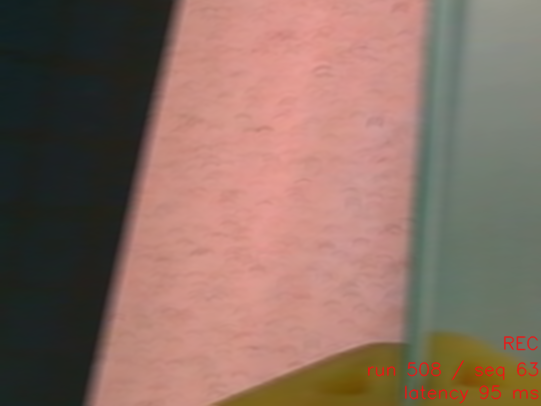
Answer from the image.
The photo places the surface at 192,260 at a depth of fifteen inches.
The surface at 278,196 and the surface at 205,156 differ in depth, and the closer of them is the surface at 278,196.
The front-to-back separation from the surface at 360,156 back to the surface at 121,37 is five inches.
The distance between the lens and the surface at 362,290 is eleven inches.
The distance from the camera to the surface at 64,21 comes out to sixteen inches.
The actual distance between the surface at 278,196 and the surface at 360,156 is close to two inches.
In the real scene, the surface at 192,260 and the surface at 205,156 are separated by two inches, point to point.
